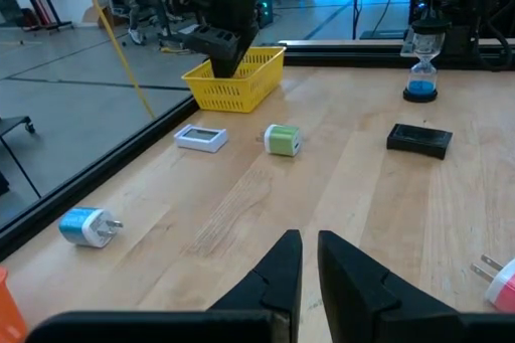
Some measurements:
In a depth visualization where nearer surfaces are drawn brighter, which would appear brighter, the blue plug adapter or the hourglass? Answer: The blue plug adapter
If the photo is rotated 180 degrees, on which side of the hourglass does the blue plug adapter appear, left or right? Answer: Right
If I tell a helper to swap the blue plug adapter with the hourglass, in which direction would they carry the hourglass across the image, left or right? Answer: Left
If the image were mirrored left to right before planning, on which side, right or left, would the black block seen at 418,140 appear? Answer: Left
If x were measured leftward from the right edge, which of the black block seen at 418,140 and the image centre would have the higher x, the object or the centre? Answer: The centre
